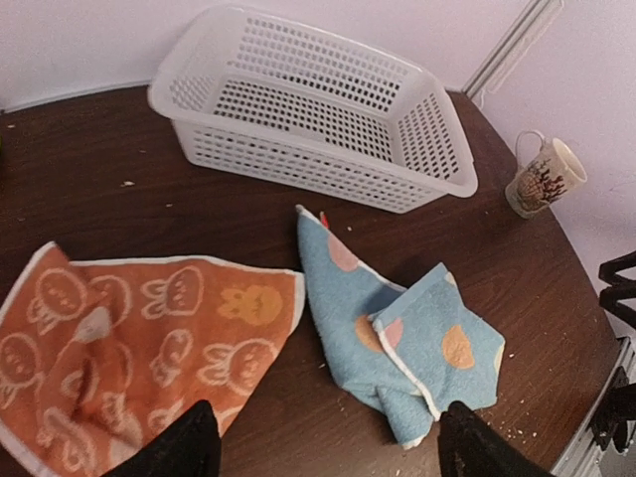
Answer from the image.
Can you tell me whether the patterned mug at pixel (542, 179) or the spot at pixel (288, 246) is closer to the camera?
Looks like the spot at pixel (288, 246).

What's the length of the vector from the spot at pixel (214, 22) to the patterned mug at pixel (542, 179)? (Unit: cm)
It's about 54.5 cm.

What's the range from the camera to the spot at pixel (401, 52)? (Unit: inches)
Its depth is about 22.4 in.

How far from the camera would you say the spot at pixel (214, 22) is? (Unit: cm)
It's about 34.0 cm away.

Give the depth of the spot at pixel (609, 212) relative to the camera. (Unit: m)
I'd estimate 0.537 m.

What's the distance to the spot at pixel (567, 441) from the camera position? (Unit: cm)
Approximately 34.5 cm.

